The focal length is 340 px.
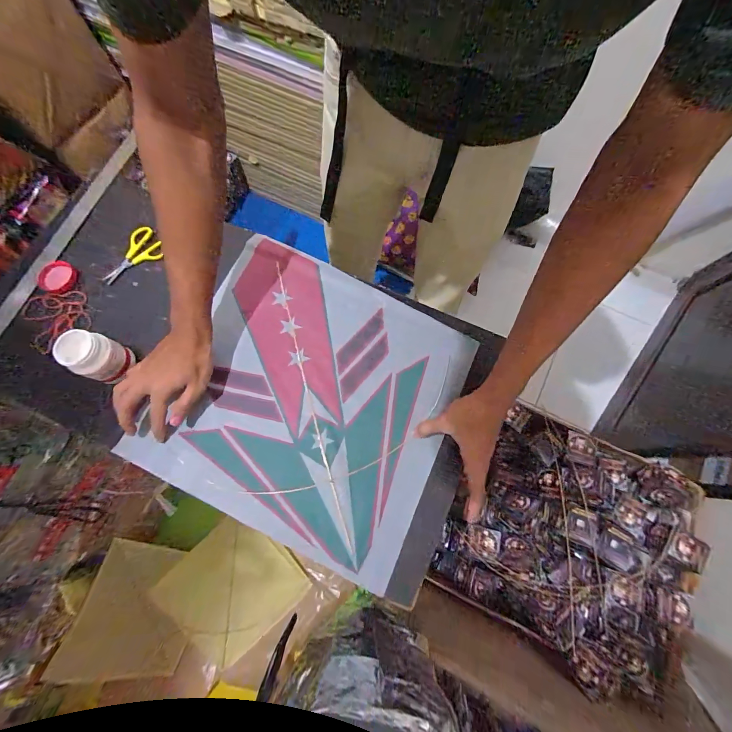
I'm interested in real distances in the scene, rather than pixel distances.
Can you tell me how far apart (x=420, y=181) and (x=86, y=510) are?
3.235 ft

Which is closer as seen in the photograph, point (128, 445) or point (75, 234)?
point (128, 445)

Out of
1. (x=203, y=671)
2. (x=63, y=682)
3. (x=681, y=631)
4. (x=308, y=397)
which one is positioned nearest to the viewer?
(x=308, y=397)

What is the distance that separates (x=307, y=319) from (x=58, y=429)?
0.55m

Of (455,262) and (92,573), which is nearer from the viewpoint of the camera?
(455,262)

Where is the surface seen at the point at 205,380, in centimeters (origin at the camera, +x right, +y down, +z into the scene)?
(-21.7, 2.0, 45.9)

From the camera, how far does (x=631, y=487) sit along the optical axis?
29.69 inches

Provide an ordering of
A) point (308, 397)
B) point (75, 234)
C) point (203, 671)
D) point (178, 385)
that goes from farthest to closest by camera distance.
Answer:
point (203, 671) → point (75, 234) → point (308, 397) → point (178, 385)

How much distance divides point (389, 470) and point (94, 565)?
898mm

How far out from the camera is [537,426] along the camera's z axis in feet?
2.46

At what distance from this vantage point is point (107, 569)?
34.92 inches

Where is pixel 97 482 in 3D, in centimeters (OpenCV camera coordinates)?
(-61.7, 26.9, 78.1)

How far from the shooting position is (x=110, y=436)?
0.78m

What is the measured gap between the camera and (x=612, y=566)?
0.67 metres

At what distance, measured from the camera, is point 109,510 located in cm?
84.0

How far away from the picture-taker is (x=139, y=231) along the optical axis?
56.6cm

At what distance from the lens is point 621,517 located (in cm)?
68.6

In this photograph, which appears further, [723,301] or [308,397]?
[723,301]

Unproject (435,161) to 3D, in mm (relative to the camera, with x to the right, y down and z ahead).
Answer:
(96, -282, 468)

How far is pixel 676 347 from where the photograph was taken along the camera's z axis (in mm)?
1138

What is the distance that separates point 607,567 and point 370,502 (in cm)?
55.0

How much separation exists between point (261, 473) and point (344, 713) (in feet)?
0.86

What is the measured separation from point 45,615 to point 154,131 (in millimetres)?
1072
